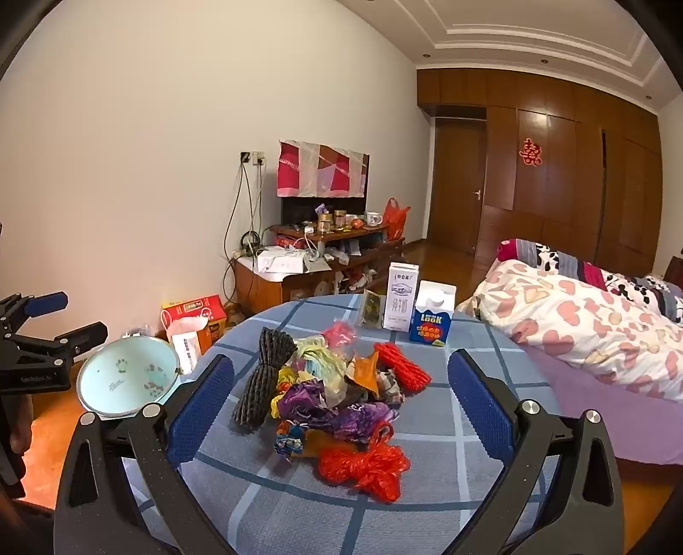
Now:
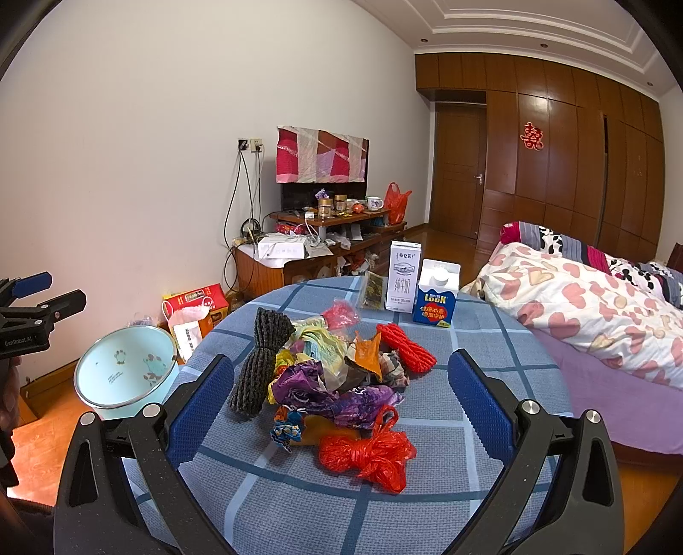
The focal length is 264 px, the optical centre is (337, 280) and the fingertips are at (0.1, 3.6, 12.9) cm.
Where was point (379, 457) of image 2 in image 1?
[375, 469]
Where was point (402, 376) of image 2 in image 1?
[398, 393]
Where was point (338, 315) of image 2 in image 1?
[338, 334]
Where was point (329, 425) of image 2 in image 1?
[329, 439]
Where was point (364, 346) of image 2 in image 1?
[362, 364]
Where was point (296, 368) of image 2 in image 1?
[300, 387]
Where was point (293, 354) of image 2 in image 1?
[295, 371]
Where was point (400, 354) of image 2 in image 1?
[396, 373]
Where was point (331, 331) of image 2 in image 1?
[331, 350]
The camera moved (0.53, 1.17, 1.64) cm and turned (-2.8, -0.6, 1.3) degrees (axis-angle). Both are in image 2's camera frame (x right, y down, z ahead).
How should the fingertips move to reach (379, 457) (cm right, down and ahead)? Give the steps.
Match in image 1: (375, 469)
Lens distortion: too large to triangulate
Depth ≈ 19.4 cm
Right of the camera ≈ 3.7 cm
Down from the camera ≈ 15.8 cm
From the fingertips = (right, down, depth) − fingertips = (3.7, 15.8, 19.4) − (0.1, 3.6, 12.9) = (3.6, 12.2, 6.5) cm
Between the fingers? no
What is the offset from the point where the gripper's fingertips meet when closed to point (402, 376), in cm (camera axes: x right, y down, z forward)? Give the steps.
Match in image 1: (398, 393)
Lens distortion: small
Corrected for the turn = (398, 393) rotated by (2.8, 0.6, -1.3) degrees = (402, 377)
Shift in y = 377 − 376 = 1 px, too small to triangulate
Depth ≈ 30.0 cm
Right of the camera ≈ 7.9 cm
Down from the camera ≈ 11.7 cm
From the fingertips = (right, down, depth) − fingertips = (7.9, 11.7, 30.0) − (0.1, 3.6, 12.9) = (7.8, 8.1, 17.1) cm
Between the fingers? no
